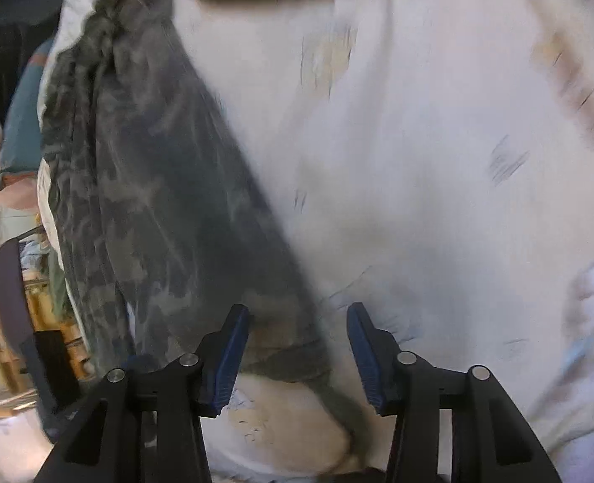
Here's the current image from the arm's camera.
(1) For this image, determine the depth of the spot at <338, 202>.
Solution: 12 centimeters
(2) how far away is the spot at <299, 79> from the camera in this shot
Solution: 13 centimeters
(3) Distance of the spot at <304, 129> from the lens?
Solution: 13 centimeters
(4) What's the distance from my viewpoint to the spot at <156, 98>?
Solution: 18 centimeters
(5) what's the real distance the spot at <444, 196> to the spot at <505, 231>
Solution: 3 centimeters
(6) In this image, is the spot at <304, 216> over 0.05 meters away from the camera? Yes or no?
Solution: yes
